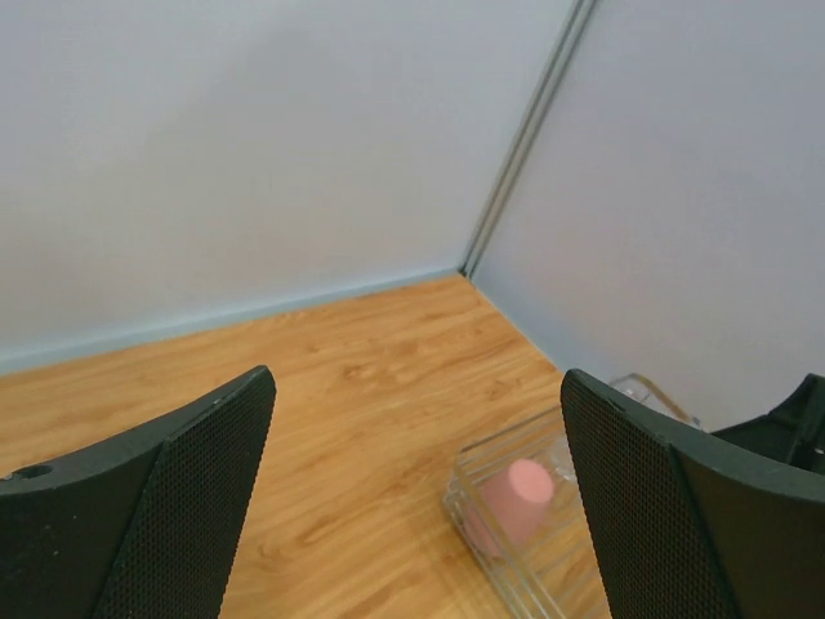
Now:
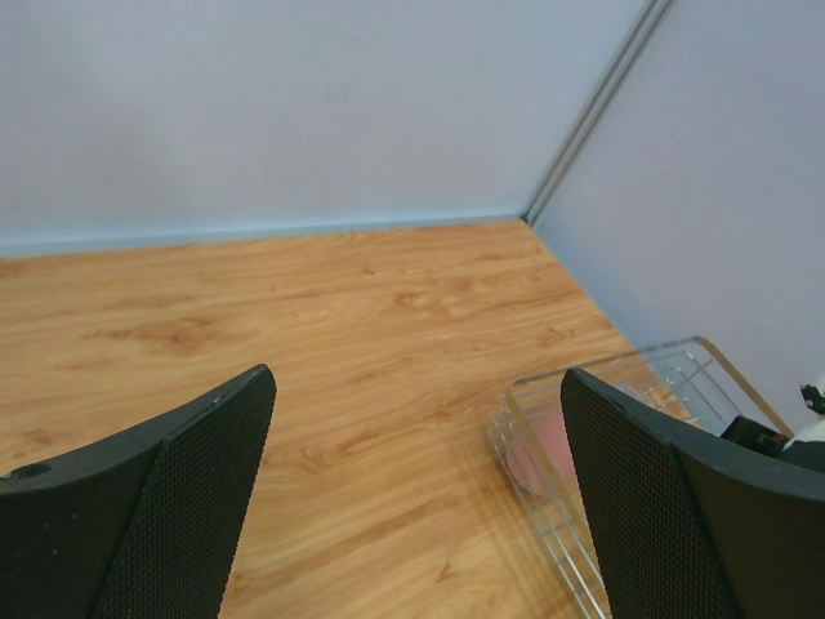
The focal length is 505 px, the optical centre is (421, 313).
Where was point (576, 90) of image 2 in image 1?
[493, 153]
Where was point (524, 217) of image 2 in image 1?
[461, 270]
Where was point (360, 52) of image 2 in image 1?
[279, 148]
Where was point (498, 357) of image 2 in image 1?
[448, 419]
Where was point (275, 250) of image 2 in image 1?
[216, 341]
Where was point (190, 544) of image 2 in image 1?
on the gripper
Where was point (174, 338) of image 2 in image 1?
hidden
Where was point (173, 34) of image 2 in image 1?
[91, 157]
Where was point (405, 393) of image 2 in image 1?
[359, 471]
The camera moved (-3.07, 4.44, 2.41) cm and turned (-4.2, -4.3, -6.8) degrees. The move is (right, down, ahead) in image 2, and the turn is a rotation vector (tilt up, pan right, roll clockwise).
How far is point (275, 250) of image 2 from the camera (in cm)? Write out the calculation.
In image 1: (216, 341)
Lens distortion: small
With the camera's turn undone = (216, 341) rotated by (4.2, 4.3, 6.8) degrees = (259, 282)
Parallax in y = 282 − 250 = 32 px
Pixels from centre = 282 − 313 = -31 px
Depth = (focal length × move down − pixels from centre × move ahead) / parallax = (505 × 4.44 − (-31) × 2.41) / 32 = (2242.2 − (-74.71)) / 32 = 2316.91 / 32 = 72.4 cm
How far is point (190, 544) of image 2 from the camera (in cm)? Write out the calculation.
In image 1: it moves with the camera, so can't triangulate
Depth by eye ≈ 9.6 cm
